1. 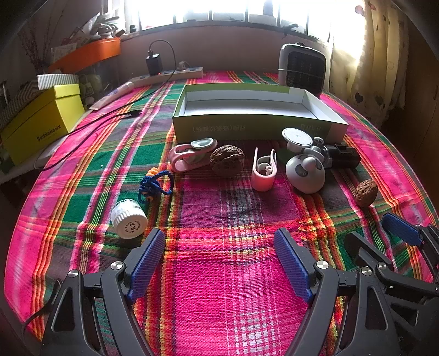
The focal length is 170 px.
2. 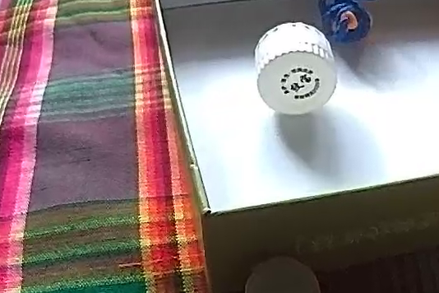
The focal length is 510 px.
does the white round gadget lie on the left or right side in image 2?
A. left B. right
B. right
